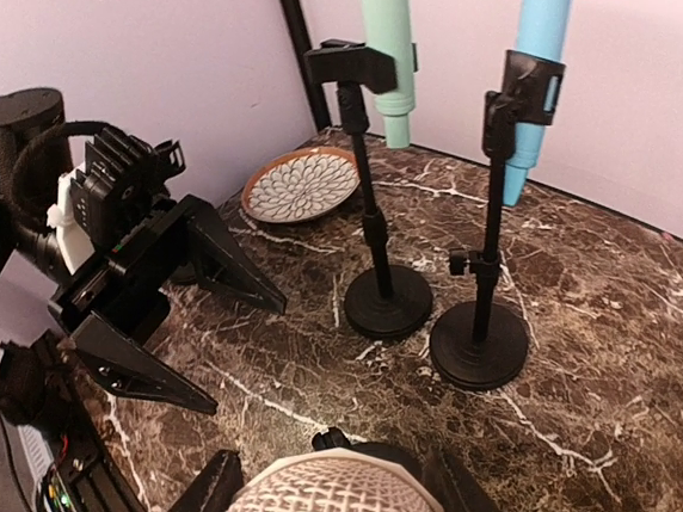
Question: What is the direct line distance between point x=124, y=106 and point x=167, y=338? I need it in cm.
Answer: 37.8 cm

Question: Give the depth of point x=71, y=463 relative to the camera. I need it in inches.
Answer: 15.7 in

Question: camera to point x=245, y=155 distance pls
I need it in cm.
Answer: 80.2 cm

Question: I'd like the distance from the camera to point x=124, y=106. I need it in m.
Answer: 0.574 m

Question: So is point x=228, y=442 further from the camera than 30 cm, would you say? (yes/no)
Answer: Yes

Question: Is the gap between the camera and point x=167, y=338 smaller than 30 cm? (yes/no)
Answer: No

